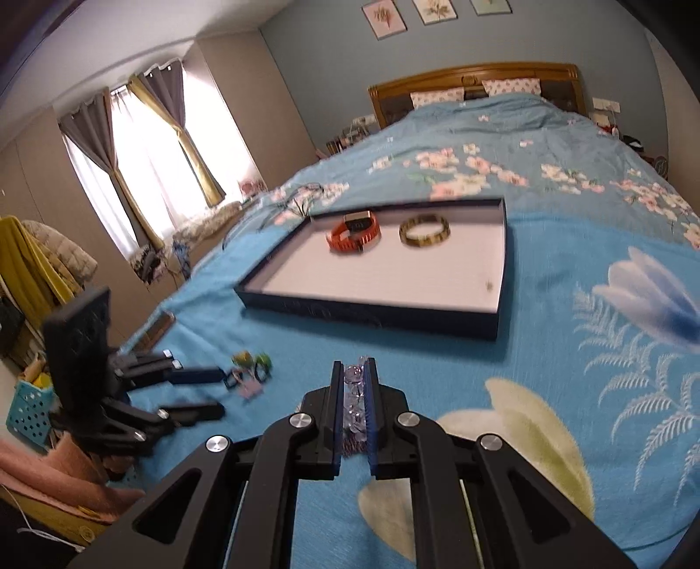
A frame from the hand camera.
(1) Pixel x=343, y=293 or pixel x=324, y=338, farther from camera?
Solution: pixel x=343, y=293
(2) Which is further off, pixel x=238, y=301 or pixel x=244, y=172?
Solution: pixel x=244, y=172
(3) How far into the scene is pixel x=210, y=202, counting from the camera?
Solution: approximately 224.0 centimeters
